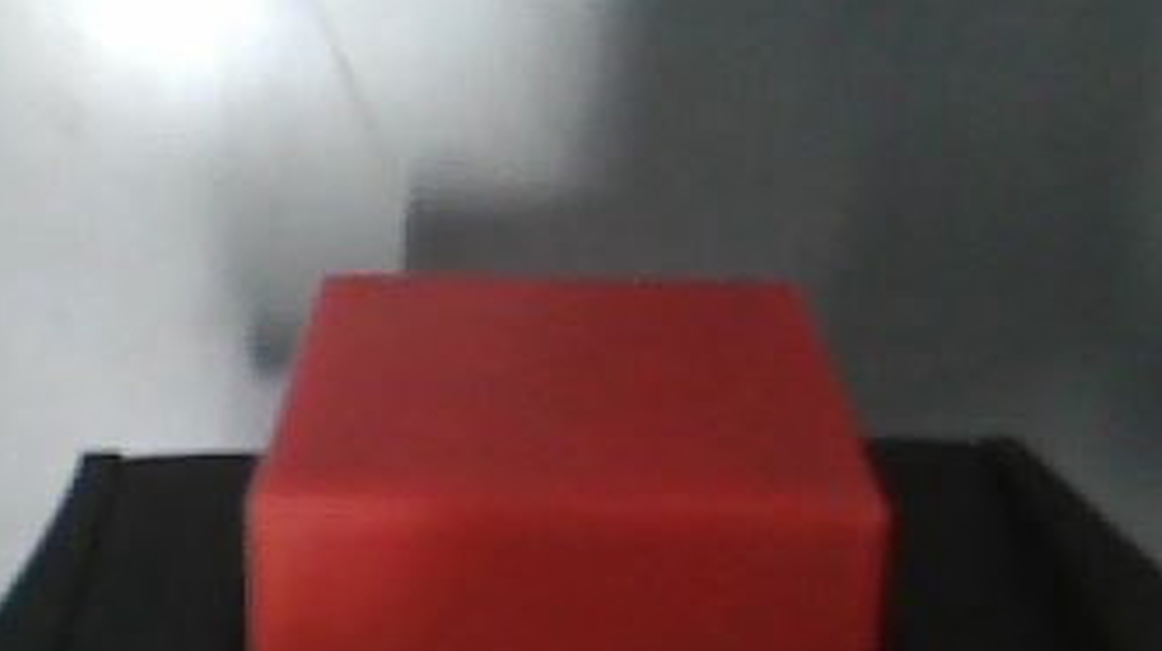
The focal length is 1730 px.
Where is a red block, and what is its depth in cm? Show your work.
Position in the image: (568, 516)
Endpoints: (250, 637), (876, 637)
Span in pixels = 876 - 250 = 626 px
True span ≈ 3.4 cm
Distance from the camera = focal length × true span / span in pixels = 1730 × 3.4 / 626 = 9.4 cm
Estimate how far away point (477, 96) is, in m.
0.150
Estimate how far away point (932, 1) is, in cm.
14.6
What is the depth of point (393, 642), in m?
0.092
